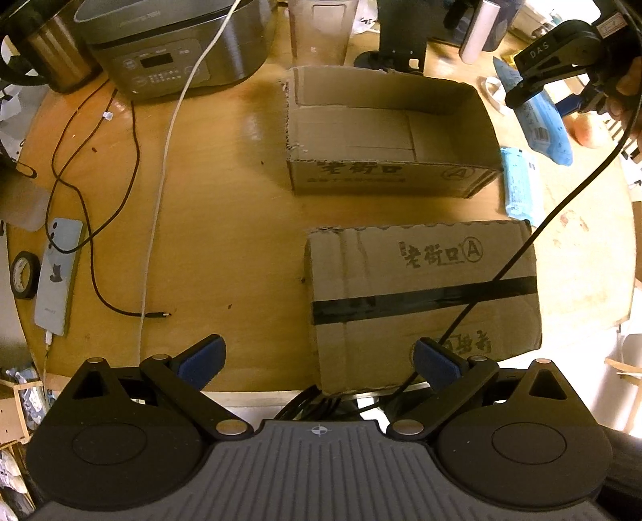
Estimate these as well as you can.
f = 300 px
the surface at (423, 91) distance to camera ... 309 mm
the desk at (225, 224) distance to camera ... 317 mm
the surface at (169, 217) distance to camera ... 314 mm
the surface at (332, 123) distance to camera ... 338 mm
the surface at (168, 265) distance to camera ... 306 mm
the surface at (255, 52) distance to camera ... 285 mm
